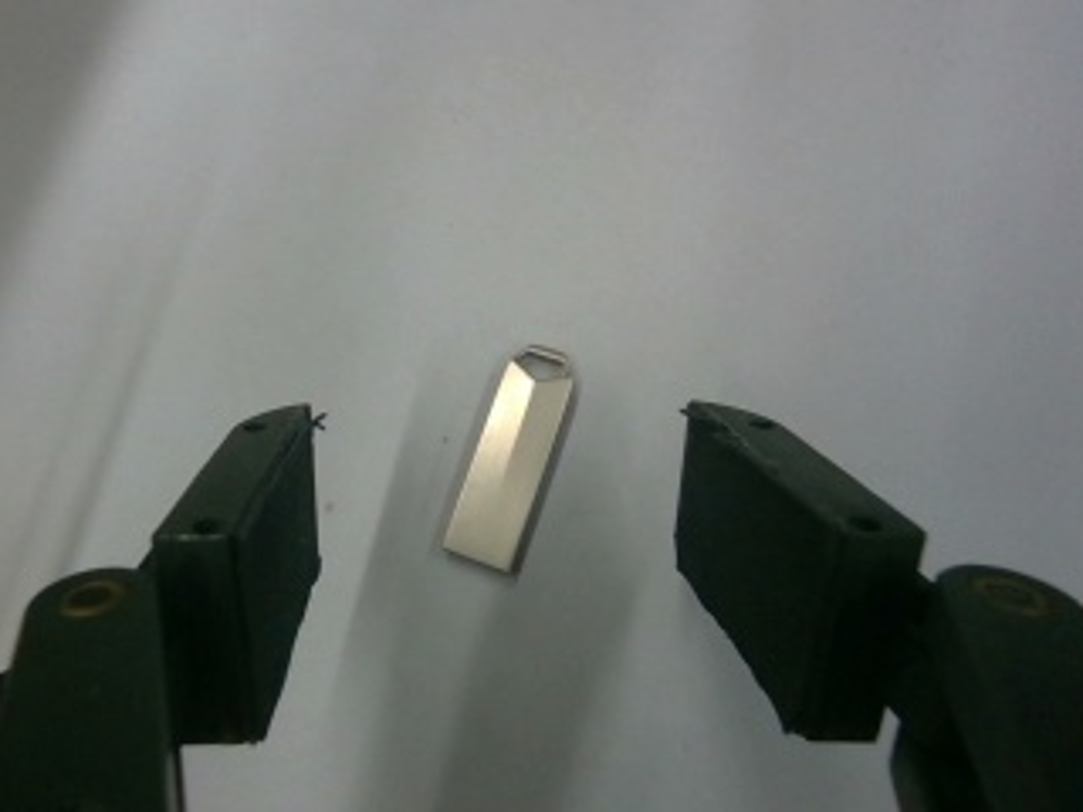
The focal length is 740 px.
estimated width of the small metal USB flash drive:
13 mm
the small metal USB flash drive longest dimension:
39 mm
range to the small metal USB flash drive:
127 mm
